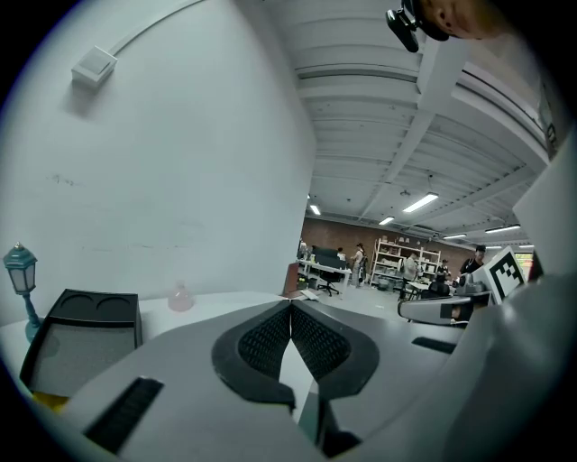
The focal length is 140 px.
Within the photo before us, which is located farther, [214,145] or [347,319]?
[214,145]

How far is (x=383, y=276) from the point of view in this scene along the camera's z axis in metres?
4.392

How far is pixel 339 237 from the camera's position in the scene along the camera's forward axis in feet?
15.292

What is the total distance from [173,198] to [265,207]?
0.601 meters

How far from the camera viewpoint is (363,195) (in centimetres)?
345.9

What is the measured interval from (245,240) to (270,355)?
29.37 inches

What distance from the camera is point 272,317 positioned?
85mm

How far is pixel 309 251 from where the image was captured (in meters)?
3.987

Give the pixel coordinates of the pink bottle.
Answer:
[181, 295]

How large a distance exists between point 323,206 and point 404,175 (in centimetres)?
297.2

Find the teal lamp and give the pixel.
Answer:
(20, 271)

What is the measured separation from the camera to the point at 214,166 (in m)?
0.483

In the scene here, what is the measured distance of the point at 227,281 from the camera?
0.680 metres

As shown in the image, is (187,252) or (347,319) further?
(187,252)

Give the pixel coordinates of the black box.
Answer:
(80,329)

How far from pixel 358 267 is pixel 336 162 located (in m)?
3.576

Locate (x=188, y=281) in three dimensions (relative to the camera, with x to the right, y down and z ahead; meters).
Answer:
(-0.404, 0.193, 0.463)

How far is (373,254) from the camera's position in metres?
4.411

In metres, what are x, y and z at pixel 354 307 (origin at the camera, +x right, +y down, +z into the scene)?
(1.553, 1.706, 2.772)

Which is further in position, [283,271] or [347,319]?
[283,271]
